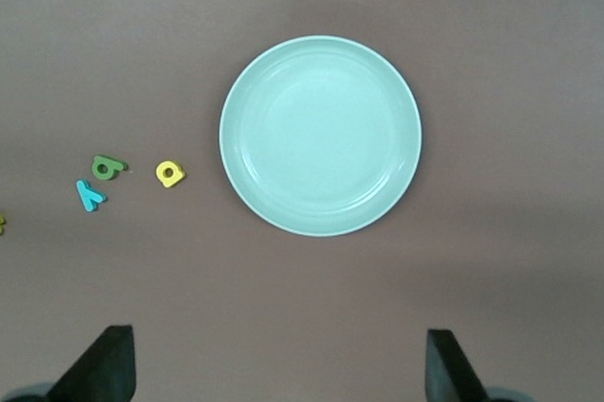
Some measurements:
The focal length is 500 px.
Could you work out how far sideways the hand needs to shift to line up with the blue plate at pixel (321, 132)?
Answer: right 1.8cm
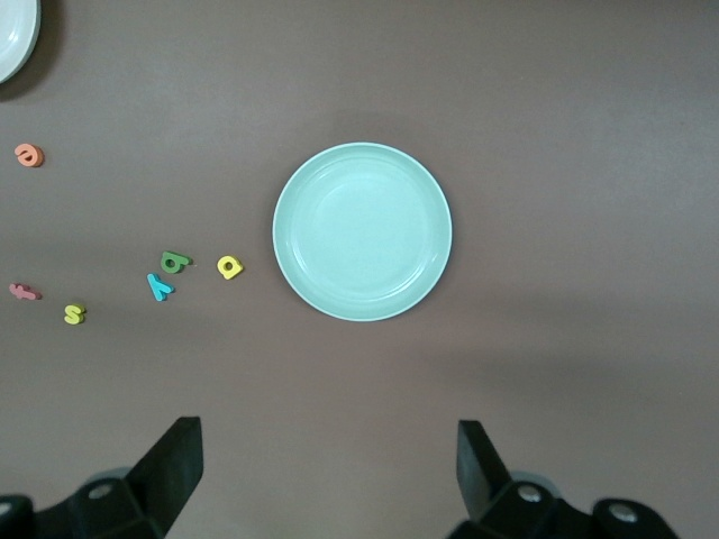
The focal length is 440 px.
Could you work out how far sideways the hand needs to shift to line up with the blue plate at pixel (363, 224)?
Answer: right 1.5cm
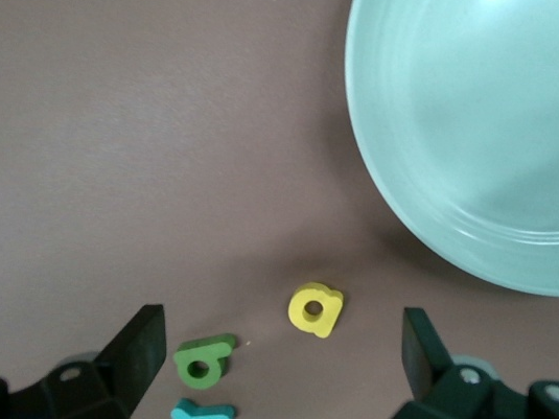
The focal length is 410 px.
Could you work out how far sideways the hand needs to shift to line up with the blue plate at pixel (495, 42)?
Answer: right 9.3cm
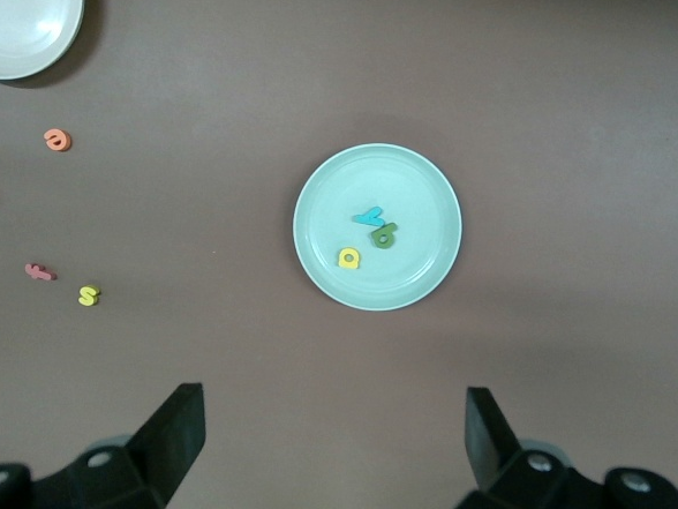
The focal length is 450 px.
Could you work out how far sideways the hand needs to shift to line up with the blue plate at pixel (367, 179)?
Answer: right 1.3cm
